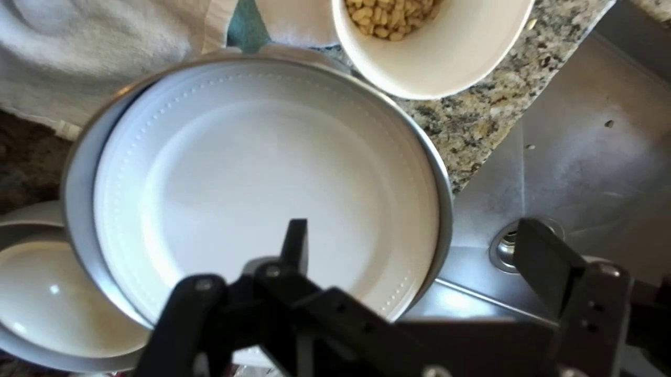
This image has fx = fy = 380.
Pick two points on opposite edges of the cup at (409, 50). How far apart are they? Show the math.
Actual span: about 7.3 cm
Edge pixels: (344, 50), (509, 50)
Apparent span = 509 - 344 = 165 px
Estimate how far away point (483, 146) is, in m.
0.32
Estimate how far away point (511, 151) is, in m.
0.50
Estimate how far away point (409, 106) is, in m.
0.29
